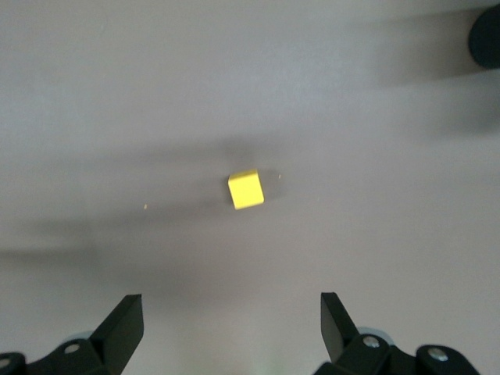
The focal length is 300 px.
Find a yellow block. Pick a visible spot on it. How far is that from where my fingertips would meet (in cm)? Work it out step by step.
Where the fingertips would meet: pixel (232, 298), depth: about 16.4 cm
Yellow block: pixel (245, 187), depth: about 48.9 cm
Forward = object depth - fingertip depth = 48.9 - 16.4 = 32.5 cm
Right of the fingertips: about 0.1 cm
Down from the fingertips: about -6.1 cm
Total distance = sqrt(forward^2 + right^2 + down^2) = sqrt(32.5^2 + 0.1^2 + (-6.1)^2) = 33.1 cm
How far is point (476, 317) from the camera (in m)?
0.606
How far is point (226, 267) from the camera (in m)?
0.578
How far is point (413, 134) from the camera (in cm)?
51.5
